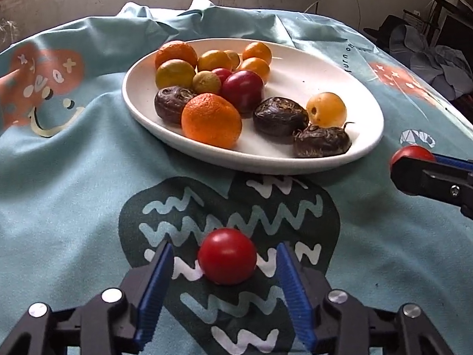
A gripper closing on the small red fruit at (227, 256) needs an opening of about 1.2 inches.
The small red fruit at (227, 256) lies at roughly 5.0 inches from the camera.
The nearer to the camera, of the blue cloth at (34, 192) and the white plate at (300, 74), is the blue cloth.
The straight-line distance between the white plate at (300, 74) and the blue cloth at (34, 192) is 12.7 inches.
